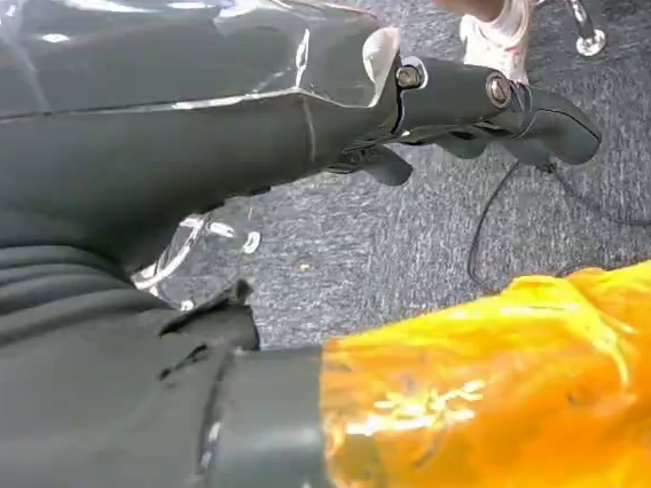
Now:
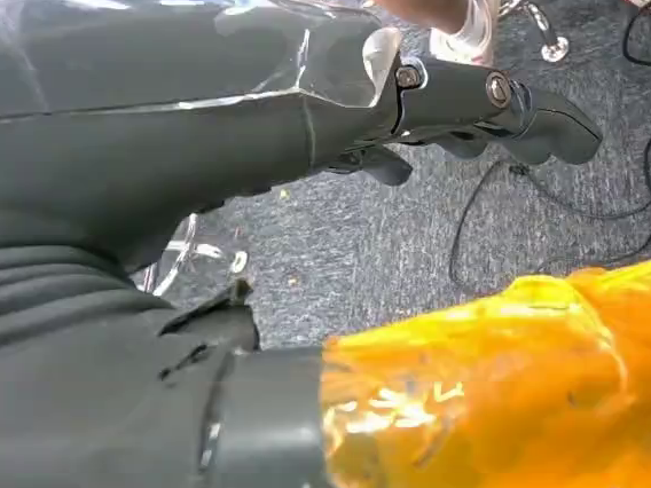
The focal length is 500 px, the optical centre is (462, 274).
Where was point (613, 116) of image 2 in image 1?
[649, 117]
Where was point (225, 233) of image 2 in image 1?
[239, 211]
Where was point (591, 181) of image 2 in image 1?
[622, 184]
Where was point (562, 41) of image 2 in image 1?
[598, 34]
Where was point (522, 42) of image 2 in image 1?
[555, 33]
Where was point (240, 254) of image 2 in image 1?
[252, 235]
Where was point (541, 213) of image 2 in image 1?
[567, 214]
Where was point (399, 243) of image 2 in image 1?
[417, 235]
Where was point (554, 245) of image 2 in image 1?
[578, 248]
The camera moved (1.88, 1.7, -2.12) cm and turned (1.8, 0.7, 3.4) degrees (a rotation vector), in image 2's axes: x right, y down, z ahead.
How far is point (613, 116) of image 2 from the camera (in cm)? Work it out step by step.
Match in image 1: (649, 117)
Lens distortion: small
Corrected for the turn = (649, 117) rotated by (-1.8, -0.7, -3.4) degrees = (631, 124)
Parallax in x = 631 - 613 = 18 px
Pixels from centre = 631 - 462 = 169 px
Depth = (focal length * move right - pixels from centre * move ahead) / parallax = (500 * 1.88 - 169 * (-2.12)) / 18 = (940 - (-358.28)) / 18 = 1298.28 / 18 = 72.1 cm
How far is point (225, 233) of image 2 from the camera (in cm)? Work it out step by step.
Match in image 1: (239, 211)
Lens distortion: small
Corrected for the turn = (239, 211) rotated by (-1.8, -0.7, -3.4) degrees = (229, 240)
Parallax in y = 240 - 233 = 7 px, too small to triangulate
Depth by eye ~ 100.2 cm
